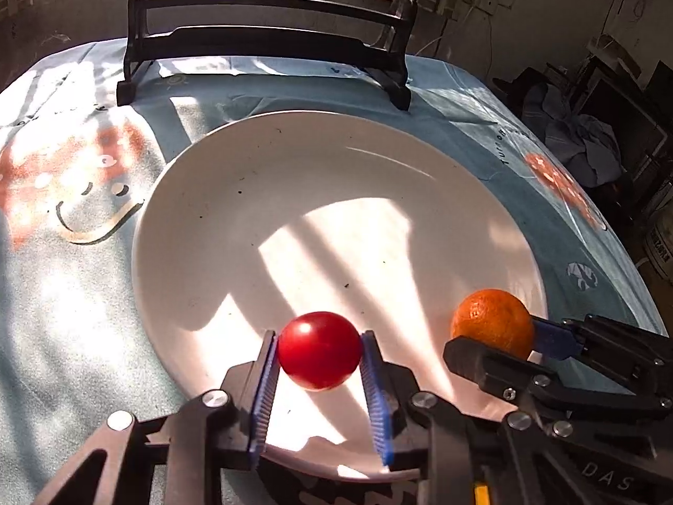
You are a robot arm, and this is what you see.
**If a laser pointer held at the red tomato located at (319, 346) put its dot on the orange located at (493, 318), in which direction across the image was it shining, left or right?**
Right

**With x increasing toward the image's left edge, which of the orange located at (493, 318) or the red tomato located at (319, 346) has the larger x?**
The red tomato

